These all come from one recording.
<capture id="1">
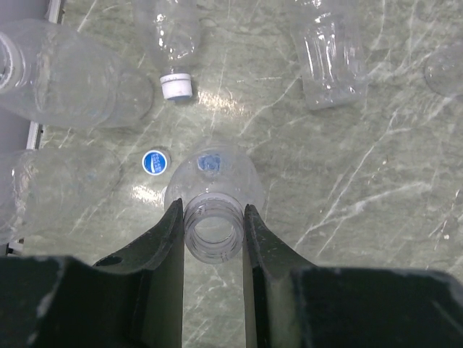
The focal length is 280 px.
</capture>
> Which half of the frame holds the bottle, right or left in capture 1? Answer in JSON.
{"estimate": "left"}
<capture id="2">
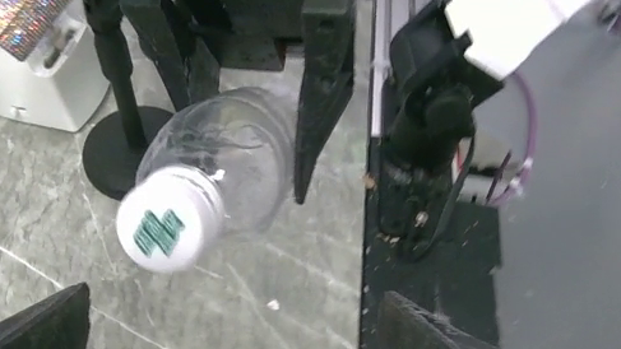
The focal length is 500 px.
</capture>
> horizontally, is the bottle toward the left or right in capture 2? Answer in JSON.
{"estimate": "left"}
